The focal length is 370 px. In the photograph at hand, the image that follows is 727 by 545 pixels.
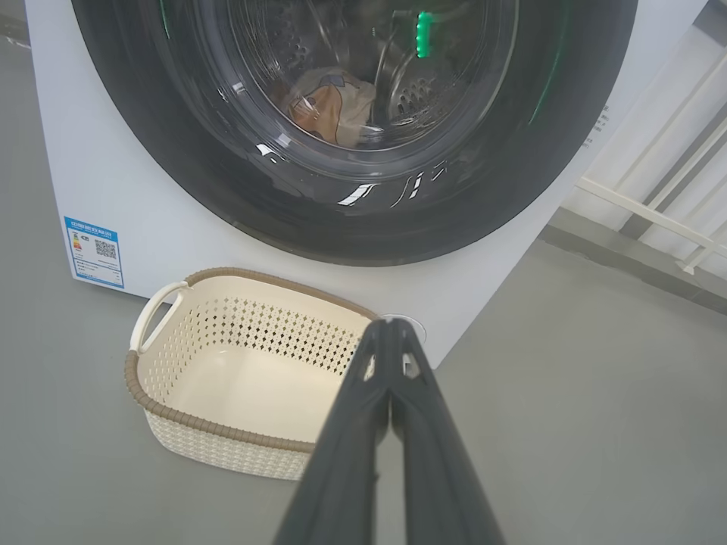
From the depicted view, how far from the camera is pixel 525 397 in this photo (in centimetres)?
66.9

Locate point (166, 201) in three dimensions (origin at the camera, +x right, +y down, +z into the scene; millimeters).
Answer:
(-228, -83, 445)

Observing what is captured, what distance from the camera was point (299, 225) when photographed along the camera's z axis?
1.342ft

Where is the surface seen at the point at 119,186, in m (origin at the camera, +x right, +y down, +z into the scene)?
(-0.277, -0.098, 0.435)

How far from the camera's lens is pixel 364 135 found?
18.55 inches

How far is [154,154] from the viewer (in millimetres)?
371

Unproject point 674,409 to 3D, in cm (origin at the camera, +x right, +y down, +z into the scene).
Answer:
(73.0, 32.5, 78.4)

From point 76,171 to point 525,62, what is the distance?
48.2 centimetres

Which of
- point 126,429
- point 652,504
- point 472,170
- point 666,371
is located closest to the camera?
point 472,170

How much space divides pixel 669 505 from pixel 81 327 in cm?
98.1

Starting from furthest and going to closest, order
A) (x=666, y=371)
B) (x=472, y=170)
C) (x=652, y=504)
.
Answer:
(x=666, y=371)
(x=652, y=504)
(x=472, y=170)

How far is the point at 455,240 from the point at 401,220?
0.06 metres

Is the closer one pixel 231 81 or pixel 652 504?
pixel 231 81

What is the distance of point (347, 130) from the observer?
485 millimetres

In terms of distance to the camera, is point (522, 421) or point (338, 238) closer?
point (338, 238)

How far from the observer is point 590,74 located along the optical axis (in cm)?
28.6

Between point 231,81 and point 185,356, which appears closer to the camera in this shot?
point 231,81

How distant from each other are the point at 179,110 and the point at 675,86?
55.07 inches

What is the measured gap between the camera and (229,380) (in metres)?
0.53

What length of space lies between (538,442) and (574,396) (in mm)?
179

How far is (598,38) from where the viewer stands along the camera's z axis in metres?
0.27

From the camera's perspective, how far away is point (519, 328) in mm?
820

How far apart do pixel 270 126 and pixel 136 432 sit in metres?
0.38
